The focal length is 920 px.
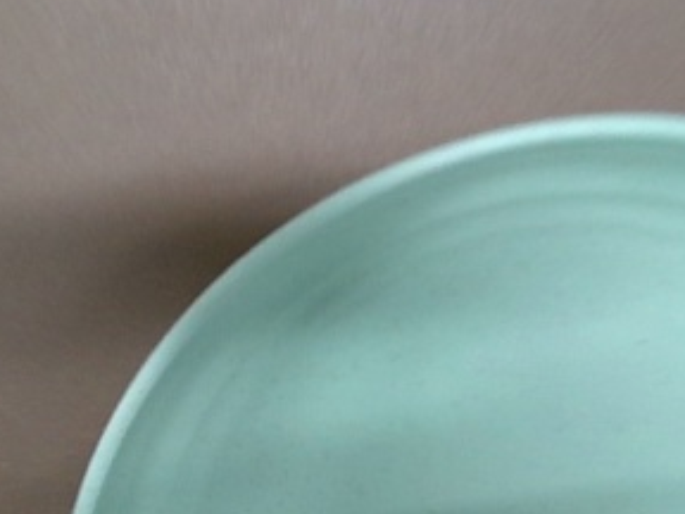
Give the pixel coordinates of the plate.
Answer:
[602, 415]

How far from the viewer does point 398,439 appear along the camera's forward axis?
0.181 m

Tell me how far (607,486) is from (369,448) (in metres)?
0.050

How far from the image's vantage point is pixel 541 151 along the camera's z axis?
15.4cm

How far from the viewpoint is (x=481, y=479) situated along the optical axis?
0.183 m

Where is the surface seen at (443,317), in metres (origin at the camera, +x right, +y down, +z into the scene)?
(0.020, 0.012, 0.177)

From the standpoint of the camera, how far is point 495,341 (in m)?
0.178

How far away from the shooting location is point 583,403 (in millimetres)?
181

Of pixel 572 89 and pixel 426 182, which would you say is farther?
pixel 572 89

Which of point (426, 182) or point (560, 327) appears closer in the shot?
point (426, 182)

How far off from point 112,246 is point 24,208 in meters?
0.018

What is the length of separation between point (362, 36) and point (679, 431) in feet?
0.326

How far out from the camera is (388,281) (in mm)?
173

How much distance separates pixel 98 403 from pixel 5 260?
0.033m

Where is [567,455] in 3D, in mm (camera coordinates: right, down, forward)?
(46, 40, 183)

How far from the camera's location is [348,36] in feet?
0.571

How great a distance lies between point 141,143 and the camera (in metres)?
0.176

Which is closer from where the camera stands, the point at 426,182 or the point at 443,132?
the point at 426,182
